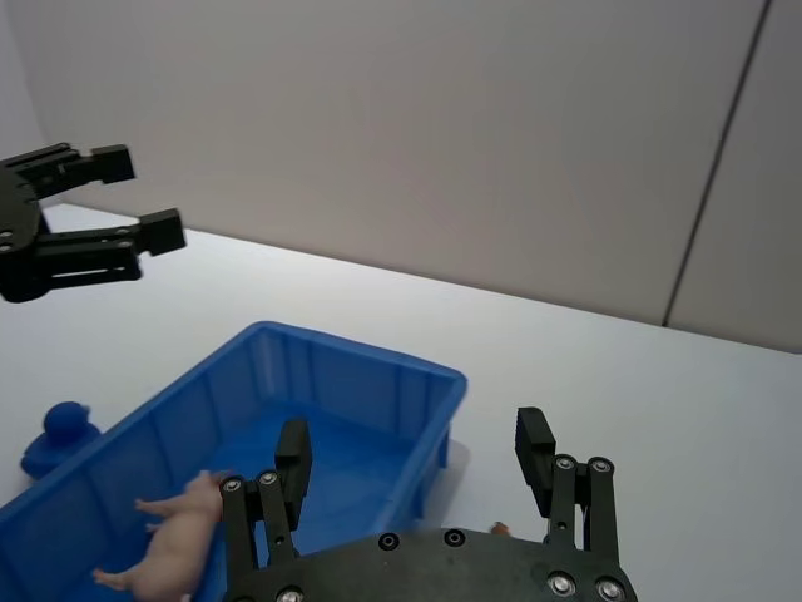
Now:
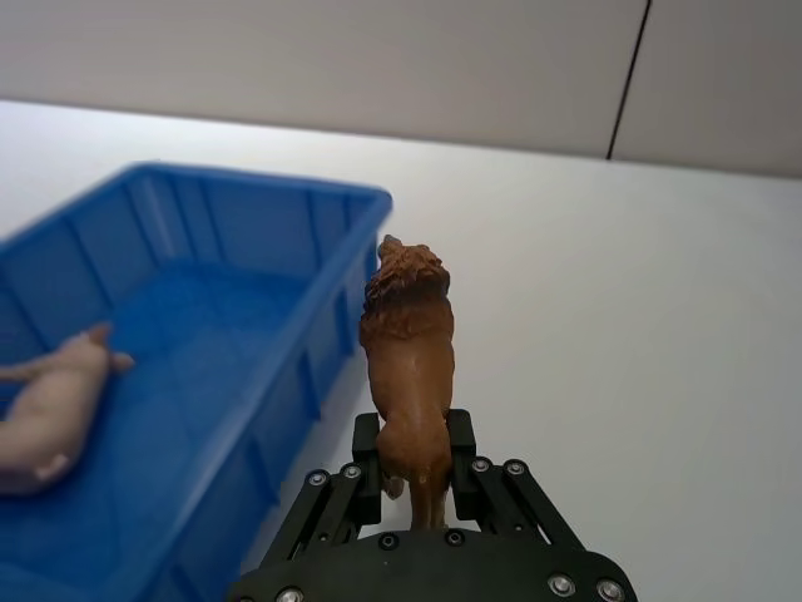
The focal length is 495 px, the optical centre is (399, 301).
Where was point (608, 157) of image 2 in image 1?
[664, 323]
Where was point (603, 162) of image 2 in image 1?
[660, 328]
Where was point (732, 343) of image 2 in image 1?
[782, 551]
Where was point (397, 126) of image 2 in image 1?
[470, 274]
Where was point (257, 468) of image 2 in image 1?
out of view
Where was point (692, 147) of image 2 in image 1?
[747, 324]
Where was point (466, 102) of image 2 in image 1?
[534, 262]
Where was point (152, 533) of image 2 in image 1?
out of view
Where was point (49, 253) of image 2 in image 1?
[188, 402]
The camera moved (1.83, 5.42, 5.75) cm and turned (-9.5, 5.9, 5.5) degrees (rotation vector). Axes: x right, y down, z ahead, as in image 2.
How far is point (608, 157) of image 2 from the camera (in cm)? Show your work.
Match in image 1: (664, 323)
Lens distortion: small
Corrected for the turn = (664, 323) rotated by (9.5, -5.9, -5.5) degrees = (601, 219)
Disparity in y = 219 - 157 = 62 px
Pixels from centre = 219 - 301 = -82 px
Depth = (focal length * move down - pixels from centre * move ahead) / disparity = (495 * 5.42 - (-82) * 5.75) / 62 = (2682.9 - (-471.5)) / 62 = 3154.4 / 62 = 50.9 cm
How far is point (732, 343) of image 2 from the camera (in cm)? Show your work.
Match in image 1: (782, 551)
Lens distortion: small
Corrected for the turn = (782, 551) rotated by (9.5, -5.9, -5.5) degrees = (703, 412)
Disparity in y = 412 - 343 = 69 px
Pixels from centre = 412 - 301 = 111 px
Depth = (focal length * move down - pixels from centre * move ahead) / disparity = (495 * 5.42 - 111 * 5.75) / 69 = (2682.9 - 638.25) / 69 = 2044.65 / 69 = 29.6 cm
